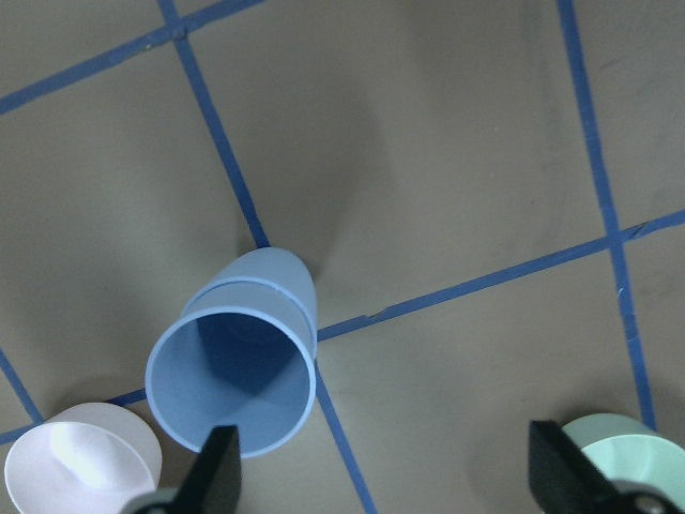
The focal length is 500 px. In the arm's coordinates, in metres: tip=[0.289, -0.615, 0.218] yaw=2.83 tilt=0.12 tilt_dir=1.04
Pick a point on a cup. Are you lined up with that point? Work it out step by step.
Cup: pixel (233, 363)
Where the gripper would land: (370, 271)
Offset right in the image ≈ -0.092 m
Offset up in the image ≈ -0.045 m
Image right, in the arm's axes = (cos(yaw), sin(yaw)) = (cos(2.83), sin(2.83)) = (-0.952, 0.307)
Image up, in the arm's axes = (-sin(yaw), cos(yaw)) = (-0.307, -0.952)
Move = offset right × image right + offset up × image up = -0.092 × (-0.952, 0.307) + (-0.045) × (-0.307, -0.952) = (0.101, 0.015) m
Goal = tip + move = (0.289, -0.615) + (0.101, 0.015) = (0.390, -0.600) m
Length of the move = √(0.101² + 0.015²) = 0.102 m
Lined up (within 0.02 m)? 0.102 ≥ 0.02, so no
